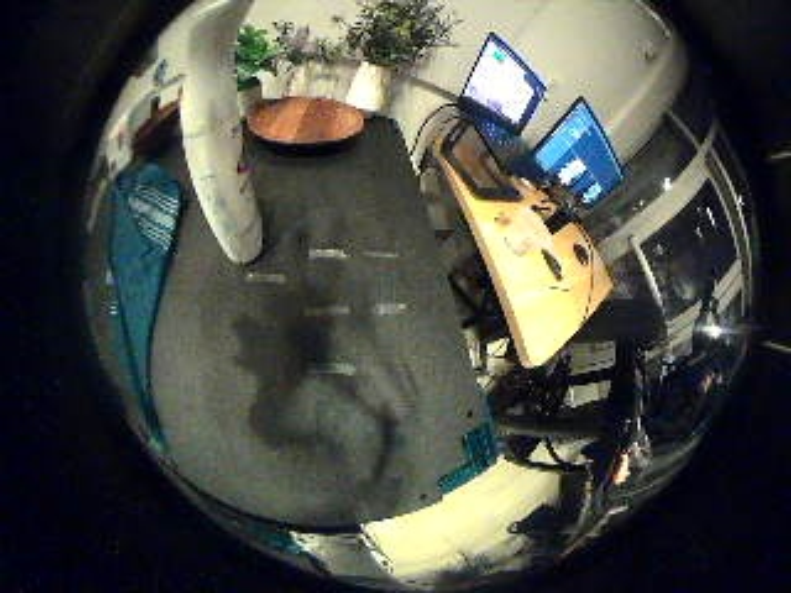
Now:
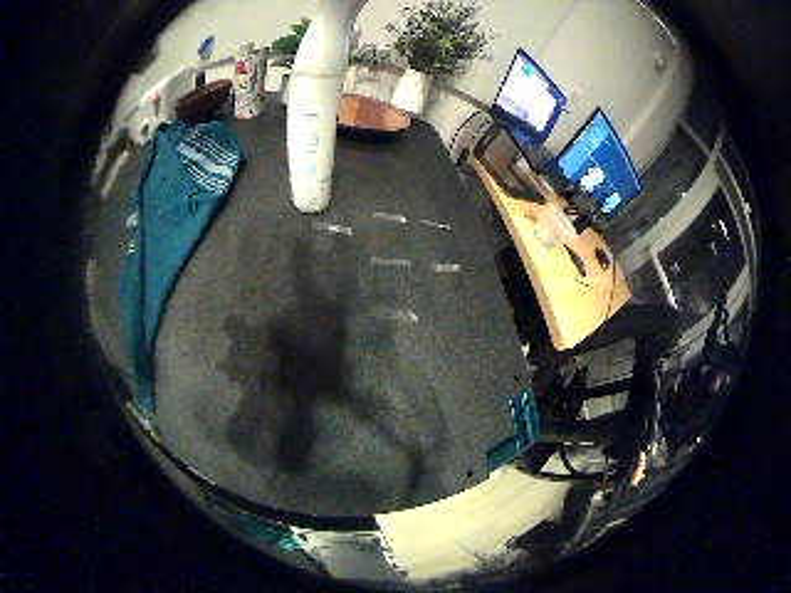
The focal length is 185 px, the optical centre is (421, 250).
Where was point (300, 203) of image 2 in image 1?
[229, 255]
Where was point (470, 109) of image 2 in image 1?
[436, 102]
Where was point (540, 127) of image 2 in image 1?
[515, 117]
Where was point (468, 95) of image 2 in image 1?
[433, 85]
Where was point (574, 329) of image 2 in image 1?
[544, 346]
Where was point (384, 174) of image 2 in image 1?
[326, 196]
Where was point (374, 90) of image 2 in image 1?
[330, 86]
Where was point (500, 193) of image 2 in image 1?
[467, 195]
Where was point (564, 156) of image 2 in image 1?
[542, 149]
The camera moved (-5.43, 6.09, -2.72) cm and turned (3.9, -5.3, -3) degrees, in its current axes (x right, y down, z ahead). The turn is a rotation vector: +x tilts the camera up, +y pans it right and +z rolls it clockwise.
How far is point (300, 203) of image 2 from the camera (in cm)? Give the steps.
Same point in image 1: (229, 255)
Lens distortion: too large to triangulate
Depth by eye ≈ 19.0 cm
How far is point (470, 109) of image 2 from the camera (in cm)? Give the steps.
Same point in image 1: (436, 102)
Lens distortion: too large to triangulate
Depth by eye ≈ 59.6 cm
